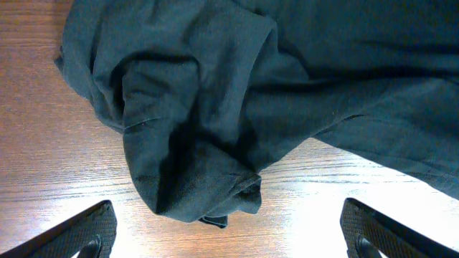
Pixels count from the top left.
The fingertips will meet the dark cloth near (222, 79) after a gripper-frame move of 1 centimetre to the left, 1 centimetre up and 16 centimetres forward.
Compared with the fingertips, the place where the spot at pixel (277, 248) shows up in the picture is lower.
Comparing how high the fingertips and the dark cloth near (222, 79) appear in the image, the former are lower.
